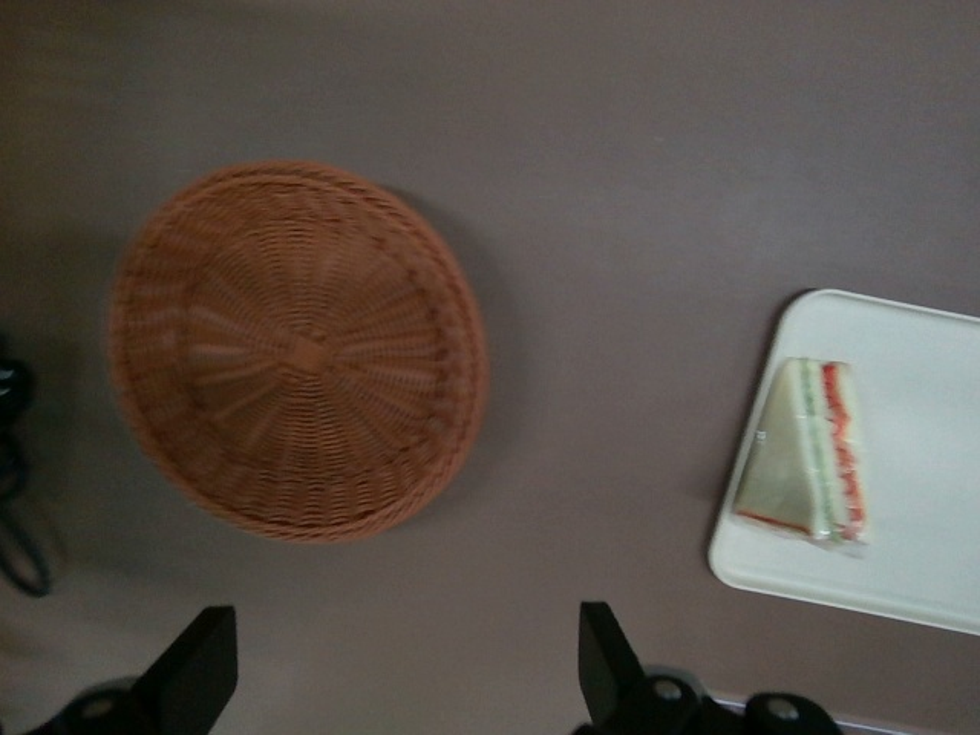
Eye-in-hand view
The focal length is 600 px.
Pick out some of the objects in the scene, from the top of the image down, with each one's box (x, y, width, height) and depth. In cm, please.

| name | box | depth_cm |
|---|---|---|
| brown wicker basket | [110, 162, 378, 380] | 48.5 |
| white tray | [709, 289, 271, 345] | 47.4 |
| wrapped sandwich | [733, 358, 135, 186] | 41.6 |

